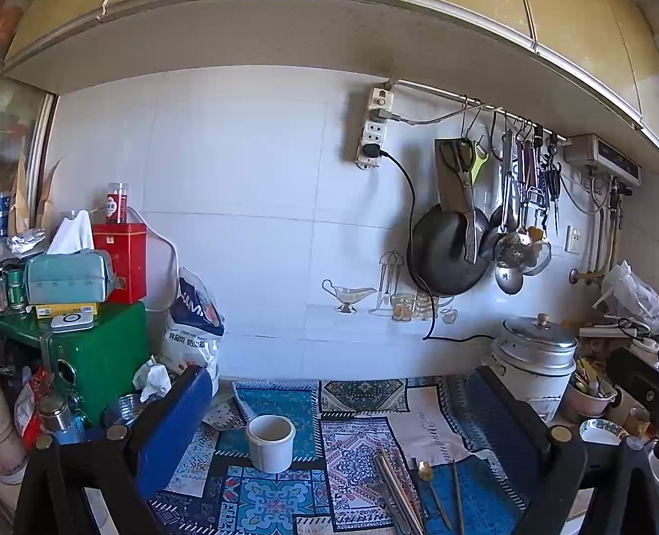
**Looking at this photo, what's the depth of point (404, 446)?**
58.5 centimeters

**Based on this photo, what's the distance between point (404, 446) and point (155, 381)?**
56.3 centimeters

**What's the as-the-crow-flies distance from point (515, 251) to point (119, 134)?**
107.4 centimeters

**Measure point (300, 93) to point (587, 366), straight line.**
112.6 centimeters

**Point (155, 381): less than 20 centimeters from camera?**
no

**What is the distance between the camera and point (587, 366)?**
65.3 centimeters

